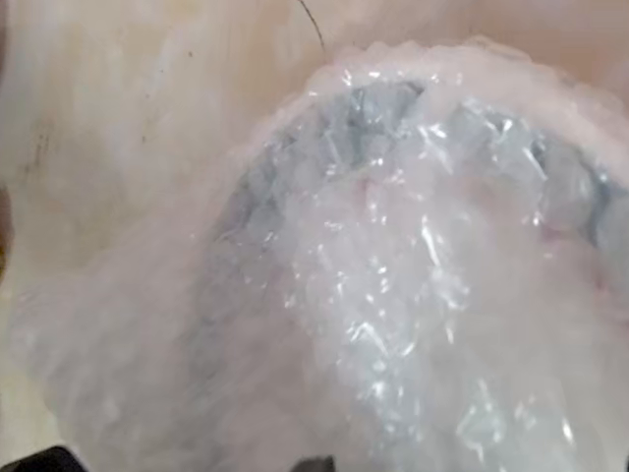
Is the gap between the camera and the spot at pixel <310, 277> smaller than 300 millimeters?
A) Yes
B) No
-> A
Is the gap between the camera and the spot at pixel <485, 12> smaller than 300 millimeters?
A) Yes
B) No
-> A
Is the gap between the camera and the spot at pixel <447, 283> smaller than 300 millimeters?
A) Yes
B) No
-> A
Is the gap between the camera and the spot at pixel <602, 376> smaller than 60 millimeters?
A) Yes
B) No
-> B
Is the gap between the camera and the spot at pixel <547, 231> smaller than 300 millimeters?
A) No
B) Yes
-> B
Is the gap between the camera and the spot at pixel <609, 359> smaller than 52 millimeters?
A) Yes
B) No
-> B
